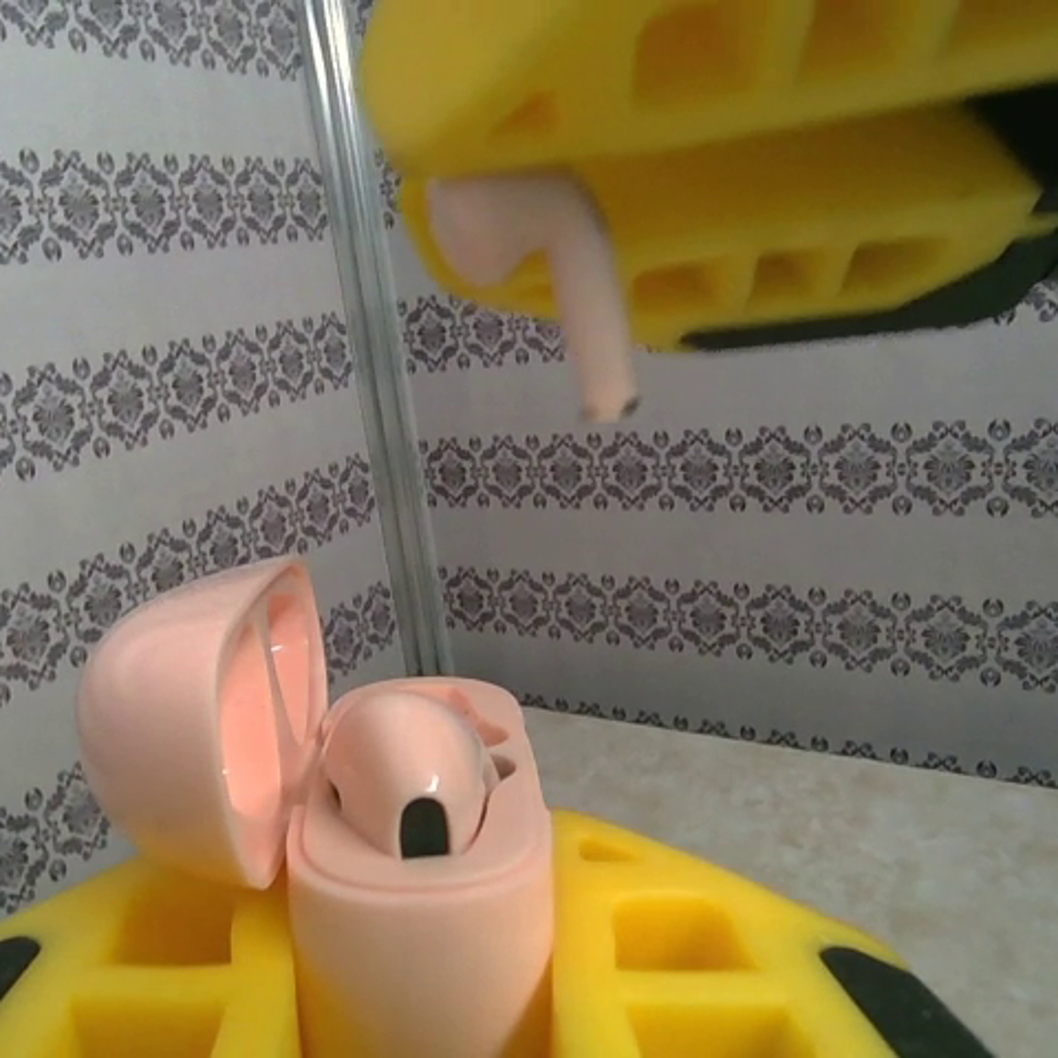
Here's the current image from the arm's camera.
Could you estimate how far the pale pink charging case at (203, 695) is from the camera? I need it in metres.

about 0.061 m

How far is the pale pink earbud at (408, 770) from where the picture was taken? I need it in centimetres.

about 6.4 cm

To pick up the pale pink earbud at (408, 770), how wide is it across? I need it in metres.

about 0.014 m

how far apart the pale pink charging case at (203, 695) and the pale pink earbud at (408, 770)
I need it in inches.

about 0.6 in

